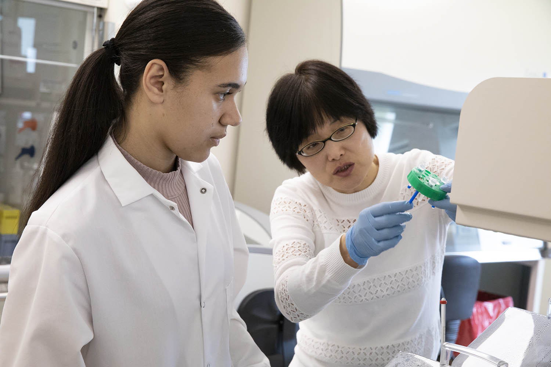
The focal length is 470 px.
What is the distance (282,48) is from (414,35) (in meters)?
0.73

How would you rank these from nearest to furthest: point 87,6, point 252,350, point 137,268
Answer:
point 137,268
point 252,350
point 87,6

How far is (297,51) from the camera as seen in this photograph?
8.25ft

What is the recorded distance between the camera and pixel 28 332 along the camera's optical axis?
2.51 feet

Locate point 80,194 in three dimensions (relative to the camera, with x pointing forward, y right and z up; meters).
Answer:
(0.85, -0.35, -0.02)

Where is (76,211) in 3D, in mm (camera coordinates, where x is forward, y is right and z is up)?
(830, -348, -49)

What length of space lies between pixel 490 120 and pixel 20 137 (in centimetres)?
238

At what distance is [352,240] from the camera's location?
1067 millimetres

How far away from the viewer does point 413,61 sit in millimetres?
2590

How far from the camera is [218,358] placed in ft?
3.47

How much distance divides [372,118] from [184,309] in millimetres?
718

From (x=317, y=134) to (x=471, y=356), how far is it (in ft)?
2.04

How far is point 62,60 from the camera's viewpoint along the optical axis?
2467 mm

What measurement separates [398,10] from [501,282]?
1988mm

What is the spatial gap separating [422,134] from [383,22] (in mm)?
701

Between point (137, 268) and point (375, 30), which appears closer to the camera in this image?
point (137, 268)

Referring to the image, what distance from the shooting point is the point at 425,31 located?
8.50 ft

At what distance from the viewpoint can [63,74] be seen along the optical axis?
2480mm

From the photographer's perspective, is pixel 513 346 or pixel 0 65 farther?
pixel 0 65

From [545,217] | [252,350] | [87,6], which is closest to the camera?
[545,217]

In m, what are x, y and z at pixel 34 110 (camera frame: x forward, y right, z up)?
(2.44, -1.24, 0.38)

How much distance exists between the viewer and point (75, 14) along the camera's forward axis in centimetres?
238

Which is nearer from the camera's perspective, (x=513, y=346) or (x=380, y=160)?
(x=513, y=346)
